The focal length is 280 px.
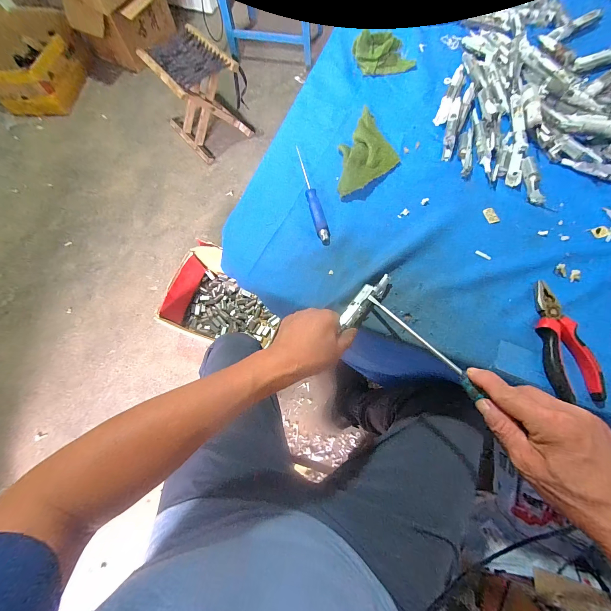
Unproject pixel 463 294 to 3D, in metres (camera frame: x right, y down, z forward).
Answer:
(0.228, -0.015, 0.403)

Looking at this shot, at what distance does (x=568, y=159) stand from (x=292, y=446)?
3.140 feet

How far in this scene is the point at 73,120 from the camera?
139.5 cm

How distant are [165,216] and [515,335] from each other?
1.297 metres

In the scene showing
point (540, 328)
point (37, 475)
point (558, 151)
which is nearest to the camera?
point (37, 475)

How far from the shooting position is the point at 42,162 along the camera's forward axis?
1297mm

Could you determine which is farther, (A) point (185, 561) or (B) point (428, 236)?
(B) point (428, 236)

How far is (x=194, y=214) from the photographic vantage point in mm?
1226

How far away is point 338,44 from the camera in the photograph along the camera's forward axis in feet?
1.874

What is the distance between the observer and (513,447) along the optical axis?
24.4 centimetres

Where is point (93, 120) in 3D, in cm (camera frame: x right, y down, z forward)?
(-105.7, -92.2, 139.5)

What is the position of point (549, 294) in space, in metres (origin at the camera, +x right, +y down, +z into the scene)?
(0.329, -0.014, 0.378)

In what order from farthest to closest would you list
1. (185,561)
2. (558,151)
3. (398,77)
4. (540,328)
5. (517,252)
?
(398,77) → (558,151) → (517,252) → (540,328) → (185,561)

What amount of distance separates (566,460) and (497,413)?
0.054 meters

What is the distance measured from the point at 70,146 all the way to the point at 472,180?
68.34 inches

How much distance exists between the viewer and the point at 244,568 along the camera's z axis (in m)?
0.277

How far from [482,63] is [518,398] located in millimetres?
614

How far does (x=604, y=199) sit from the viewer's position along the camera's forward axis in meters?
0.446

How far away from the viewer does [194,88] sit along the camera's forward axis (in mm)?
1161

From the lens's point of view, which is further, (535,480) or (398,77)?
(398,77)

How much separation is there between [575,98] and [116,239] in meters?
1.438

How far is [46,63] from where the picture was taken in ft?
4.068
